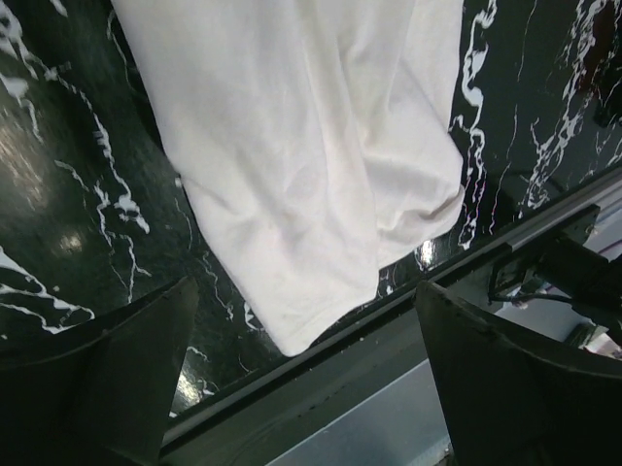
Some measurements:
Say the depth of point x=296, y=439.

Depth: 43.4 cm.

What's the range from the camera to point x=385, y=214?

28.9 cm or so.

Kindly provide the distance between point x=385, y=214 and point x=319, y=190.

That's roughly 7.4 cm.

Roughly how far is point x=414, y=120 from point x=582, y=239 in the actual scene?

It comes to 44.0 cm.

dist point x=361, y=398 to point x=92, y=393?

That's roughly 42.9 cm.

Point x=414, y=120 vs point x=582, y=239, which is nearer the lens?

Point x=414, y=120 is nearer the lens.

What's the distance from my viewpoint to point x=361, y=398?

I'd say 46.0 cm.

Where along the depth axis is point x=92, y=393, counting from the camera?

Maybe 7.8 cm.

